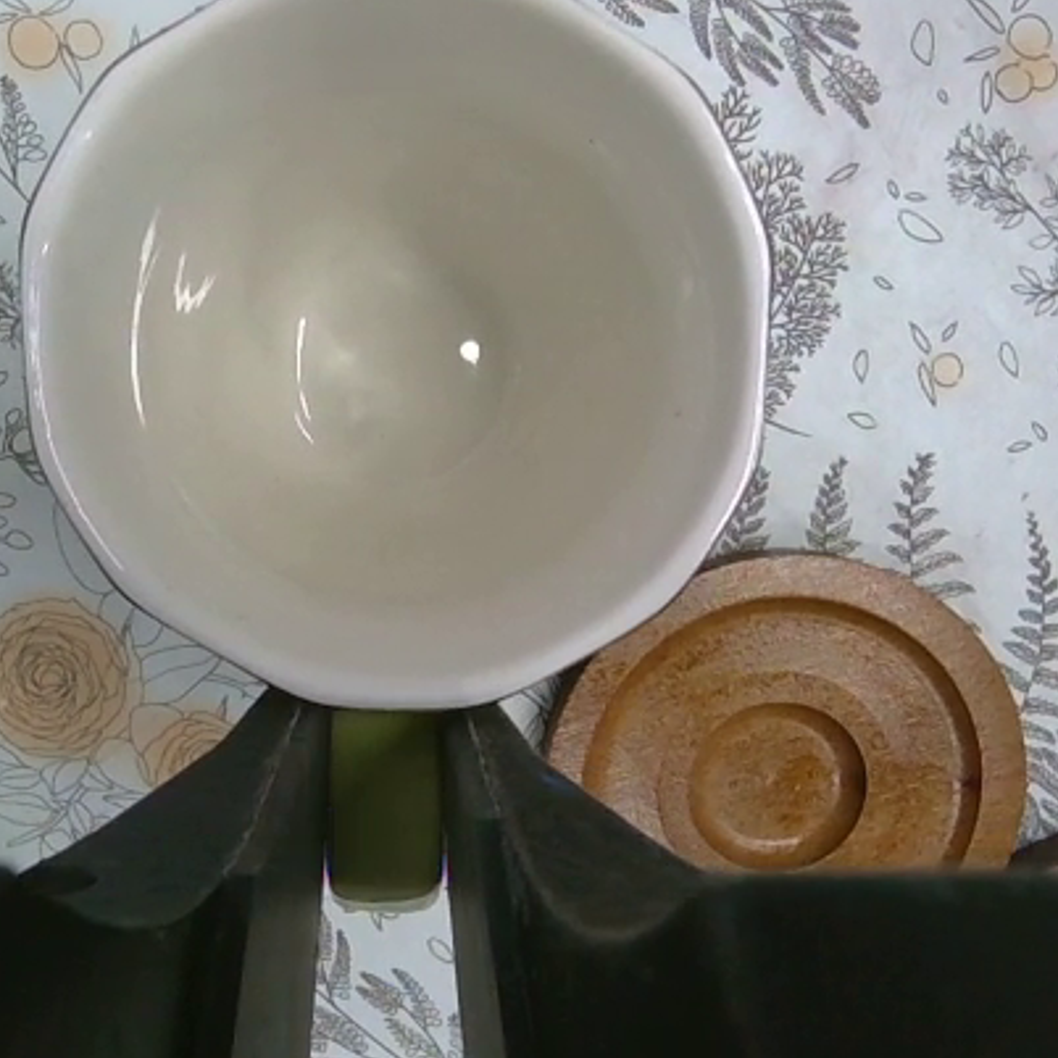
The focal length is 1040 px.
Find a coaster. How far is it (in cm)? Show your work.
Pixel: (804, 717)
Edge pixels: (559, 713), (1017, 713)
Size in the image = 1017 - 559 = 458 px
True size ≈ 10.3 cm
Depth = focal length × true size / size in the image = 1040 × 10.3 / 458 = 23.4 cm
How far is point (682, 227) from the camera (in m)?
0.124
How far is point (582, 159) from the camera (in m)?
0.127
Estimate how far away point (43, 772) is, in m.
0.247
